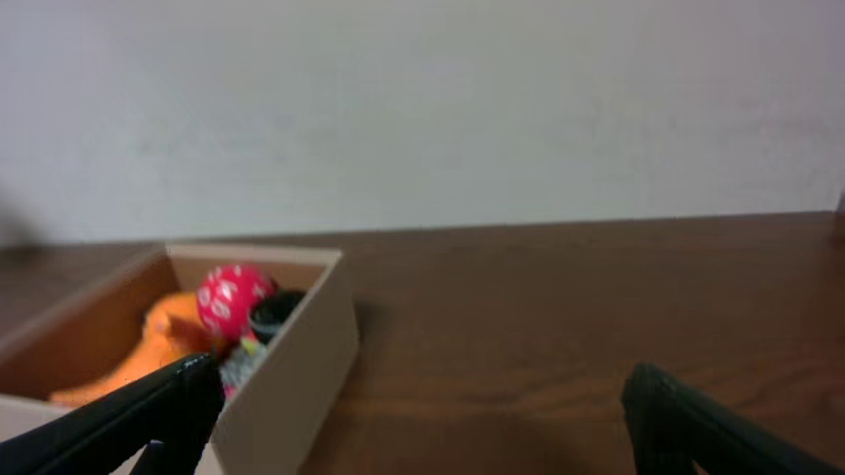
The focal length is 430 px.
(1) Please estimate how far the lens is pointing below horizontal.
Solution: 26°.
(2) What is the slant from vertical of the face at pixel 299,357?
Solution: 0°.
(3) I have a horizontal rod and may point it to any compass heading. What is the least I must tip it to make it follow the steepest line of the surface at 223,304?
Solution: 65°.
